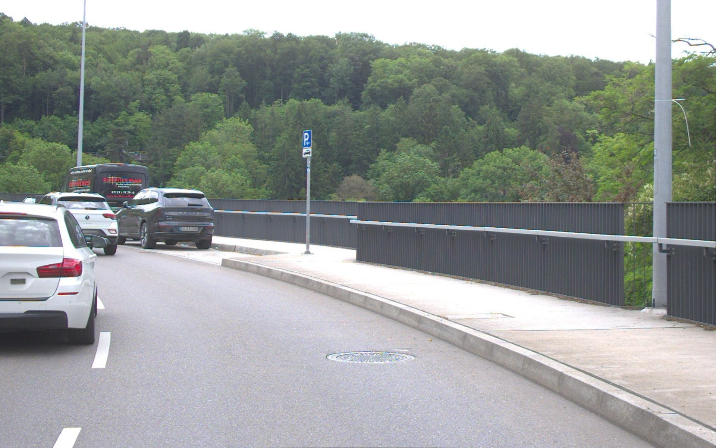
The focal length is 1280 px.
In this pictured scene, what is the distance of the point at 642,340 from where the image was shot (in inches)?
484

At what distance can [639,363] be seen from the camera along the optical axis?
10.7m

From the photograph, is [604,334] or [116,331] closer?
[604,334]

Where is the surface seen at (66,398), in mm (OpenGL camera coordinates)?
(-2228, -1372, -9838)

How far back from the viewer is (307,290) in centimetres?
2105

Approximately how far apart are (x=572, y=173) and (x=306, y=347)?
1320 cm

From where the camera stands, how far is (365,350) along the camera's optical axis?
1300cm

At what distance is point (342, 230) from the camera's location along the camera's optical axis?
36.7 metres

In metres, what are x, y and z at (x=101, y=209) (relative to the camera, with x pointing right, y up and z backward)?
(-6.21, 0.24, -31.28)

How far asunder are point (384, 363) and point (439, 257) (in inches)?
465

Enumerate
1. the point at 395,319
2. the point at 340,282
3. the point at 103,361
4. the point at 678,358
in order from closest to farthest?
the point at 678,358, the point at 103,361, the point at 395,319, the point at 340,282

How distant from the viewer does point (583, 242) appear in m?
17.4

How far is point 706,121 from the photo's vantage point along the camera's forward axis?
24.1 m

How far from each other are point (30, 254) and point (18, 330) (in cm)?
68

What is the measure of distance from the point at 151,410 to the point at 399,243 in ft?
55.6

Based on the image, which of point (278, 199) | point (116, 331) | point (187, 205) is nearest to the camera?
point (116, 331)

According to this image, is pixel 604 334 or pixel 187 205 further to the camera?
pixel 187 205

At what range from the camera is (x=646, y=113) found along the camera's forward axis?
24757mm

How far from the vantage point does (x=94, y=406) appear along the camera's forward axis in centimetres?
947

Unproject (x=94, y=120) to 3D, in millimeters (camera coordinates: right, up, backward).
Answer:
(-11545, 4334, -56535)

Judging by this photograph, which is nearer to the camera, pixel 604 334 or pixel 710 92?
pixel 604 334

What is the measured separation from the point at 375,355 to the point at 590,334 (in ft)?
7.15

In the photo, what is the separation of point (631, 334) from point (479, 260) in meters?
8.93
